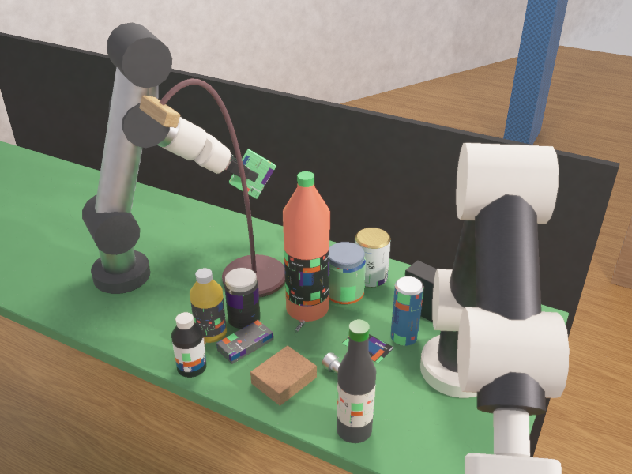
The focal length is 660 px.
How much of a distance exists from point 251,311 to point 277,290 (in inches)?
5.01

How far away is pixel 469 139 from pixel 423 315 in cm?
43.5

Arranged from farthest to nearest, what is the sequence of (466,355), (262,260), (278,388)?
(262,260), (278,388), (466,355)

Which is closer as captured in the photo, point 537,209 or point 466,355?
point 466,355

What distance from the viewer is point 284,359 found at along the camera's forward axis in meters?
1.196

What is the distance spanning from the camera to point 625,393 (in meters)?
2.226

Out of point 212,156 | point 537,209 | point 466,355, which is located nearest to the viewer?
point 466,355

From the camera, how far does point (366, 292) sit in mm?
1401

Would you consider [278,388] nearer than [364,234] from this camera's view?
Yes

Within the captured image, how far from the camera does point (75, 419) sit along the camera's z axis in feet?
7.007

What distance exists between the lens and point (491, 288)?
805 millimetres

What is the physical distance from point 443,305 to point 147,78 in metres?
0.662

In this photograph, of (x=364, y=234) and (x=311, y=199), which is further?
(x=364, y=234)

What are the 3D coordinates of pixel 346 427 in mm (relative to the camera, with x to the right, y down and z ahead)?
(49, 309, 1067)

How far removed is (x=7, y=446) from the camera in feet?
6.726

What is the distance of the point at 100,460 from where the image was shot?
200.7 centimetres

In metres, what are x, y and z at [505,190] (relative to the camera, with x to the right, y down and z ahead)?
(0.238, -0.058, 0.830)

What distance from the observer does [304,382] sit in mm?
1178

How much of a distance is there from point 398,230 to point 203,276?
672 mm

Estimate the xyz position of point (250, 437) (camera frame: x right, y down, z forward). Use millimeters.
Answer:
(-208, 631, 2078)

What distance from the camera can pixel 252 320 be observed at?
1297 mm

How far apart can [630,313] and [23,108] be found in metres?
2.344

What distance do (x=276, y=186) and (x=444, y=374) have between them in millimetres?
858
